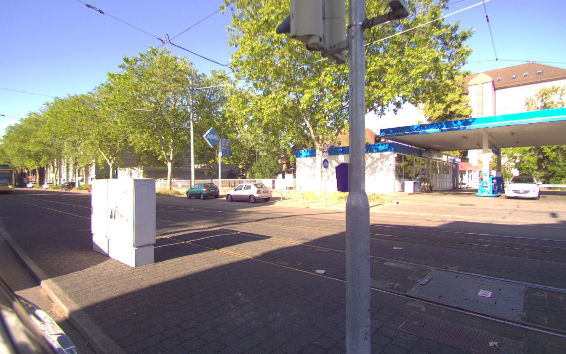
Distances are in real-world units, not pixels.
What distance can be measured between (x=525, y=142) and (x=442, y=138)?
9391 mm

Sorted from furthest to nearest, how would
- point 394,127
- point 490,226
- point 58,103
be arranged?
point 58,103, point 394,127, point 490,226

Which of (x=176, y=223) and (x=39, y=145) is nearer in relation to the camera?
(x=176, y=223)

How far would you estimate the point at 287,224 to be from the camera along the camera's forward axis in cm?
920

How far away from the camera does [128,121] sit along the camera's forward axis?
30.6 metres

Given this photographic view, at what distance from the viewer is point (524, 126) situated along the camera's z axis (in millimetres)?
18959

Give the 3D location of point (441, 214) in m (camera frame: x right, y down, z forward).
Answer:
(7.39, 1.68, 13.37)

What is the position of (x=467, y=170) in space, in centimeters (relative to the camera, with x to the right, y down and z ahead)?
(3071, -79, 4784)

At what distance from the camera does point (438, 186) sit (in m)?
32.9

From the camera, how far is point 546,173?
4118cm

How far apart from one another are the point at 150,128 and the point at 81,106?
14.5 metres

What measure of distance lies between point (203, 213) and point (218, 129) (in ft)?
69.8

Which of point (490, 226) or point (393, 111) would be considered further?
point (393, 111)

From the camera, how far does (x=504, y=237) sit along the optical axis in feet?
22.6

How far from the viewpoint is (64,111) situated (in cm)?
4909

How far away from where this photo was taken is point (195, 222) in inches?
386

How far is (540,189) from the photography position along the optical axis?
18293 millimetres

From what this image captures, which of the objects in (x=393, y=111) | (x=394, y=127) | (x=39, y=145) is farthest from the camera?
(x=39, y=145)

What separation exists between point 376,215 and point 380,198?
6.30 meters

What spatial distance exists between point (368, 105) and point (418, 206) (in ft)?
52.2

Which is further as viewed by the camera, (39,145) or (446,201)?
(39,145)

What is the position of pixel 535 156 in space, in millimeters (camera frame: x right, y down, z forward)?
(37471, -2733, 42833)

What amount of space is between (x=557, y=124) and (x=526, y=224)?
13.9m
